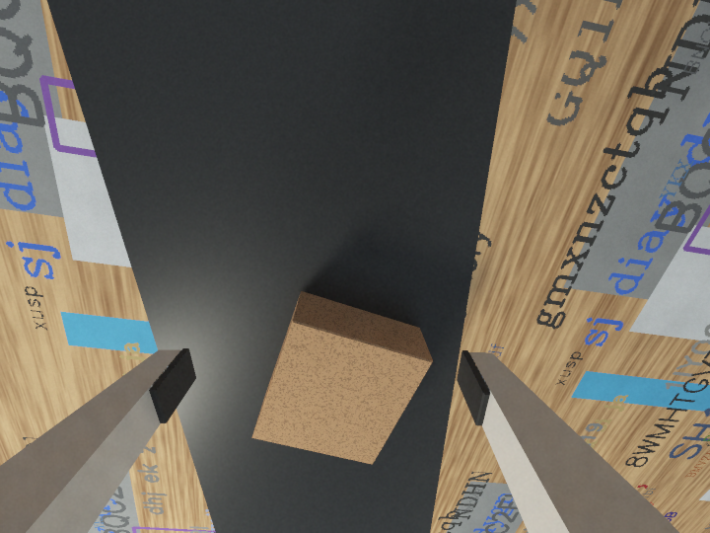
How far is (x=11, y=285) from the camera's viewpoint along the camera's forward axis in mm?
183

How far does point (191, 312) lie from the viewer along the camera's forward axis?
194mm

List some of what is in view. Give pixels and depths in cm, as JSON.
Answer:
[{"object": "box", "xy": [341, 380], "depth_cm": 17.5}]

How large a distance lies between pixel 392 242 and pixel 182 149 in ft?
0.405

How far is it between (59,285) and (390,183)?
208 mm

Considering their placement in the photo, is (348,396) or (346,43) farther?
(348,396)

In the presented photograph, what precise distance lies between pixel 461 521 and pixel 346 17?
409 mm

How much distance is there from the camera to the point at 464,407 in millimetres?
235

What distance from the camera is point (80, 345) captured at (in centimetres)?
20.1

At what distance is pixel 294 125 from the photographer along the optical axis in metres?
0.154

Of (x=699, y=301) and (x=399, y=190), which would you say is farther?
(x=699, y=301)

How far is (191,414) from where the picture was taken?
8.96 inches

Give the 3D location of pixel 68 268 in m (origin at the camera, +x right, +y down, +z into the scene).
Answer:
(-0.171, 0.001, 0.180)

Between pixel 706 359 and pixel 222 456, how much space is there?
1.249 feet

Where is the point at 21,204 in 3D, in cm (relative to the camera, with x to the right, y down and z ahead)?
(-18.2, -3.4, 16.4)

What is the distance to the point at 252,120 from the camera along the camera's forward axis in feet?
0.499

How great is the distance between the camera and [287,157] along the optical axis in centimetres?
15.9

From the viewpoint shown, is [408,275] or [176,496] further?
[176,496]
